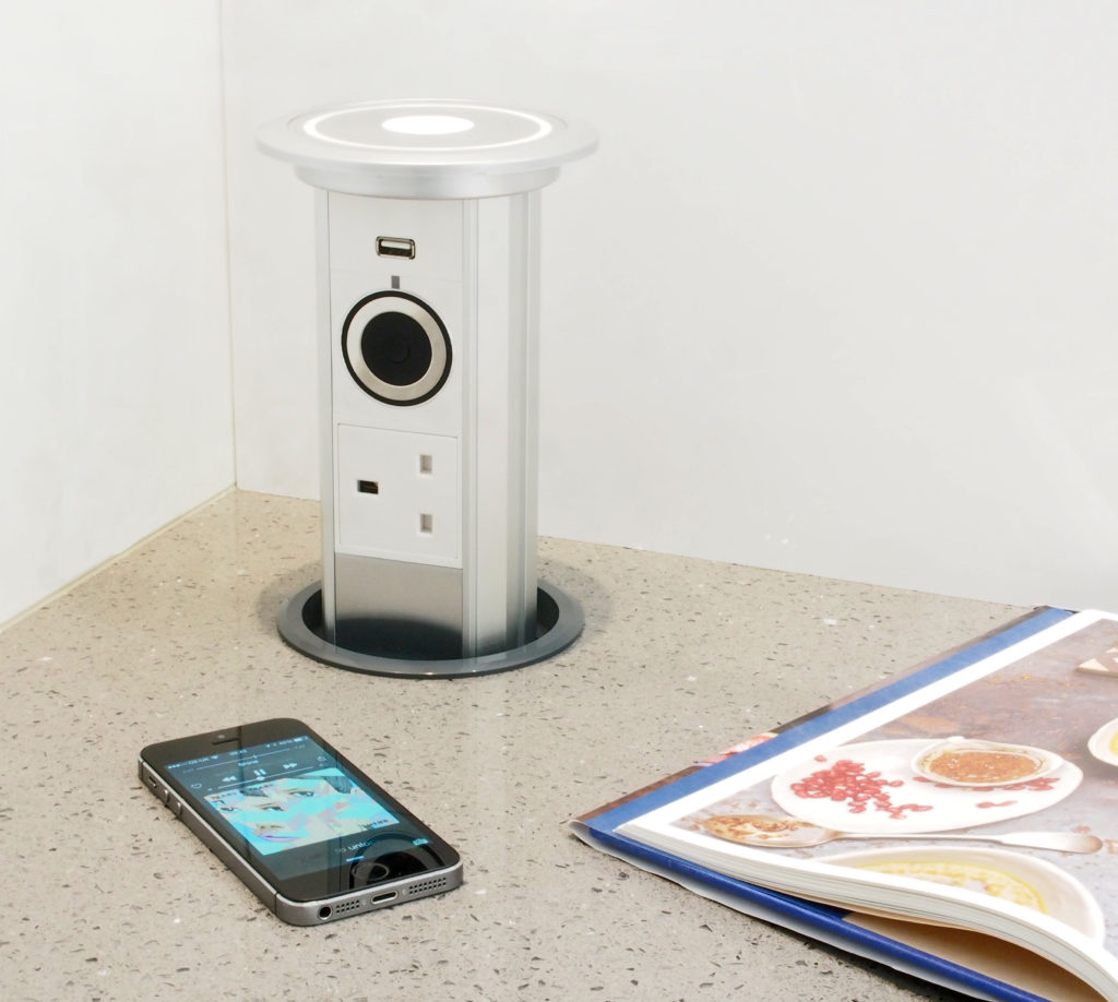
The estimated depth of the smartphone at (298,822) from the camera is 709 millimetres.
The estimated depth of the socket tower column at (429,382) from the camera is 806 millimetres.
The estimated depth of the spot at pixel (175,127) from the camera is 940 millimetres.
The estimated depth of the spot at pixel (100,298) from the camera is 903 millimetres.
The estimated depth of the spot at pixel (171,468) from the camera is 977 millimetres.
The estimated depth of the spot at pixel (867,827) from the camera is 683 millimetres.
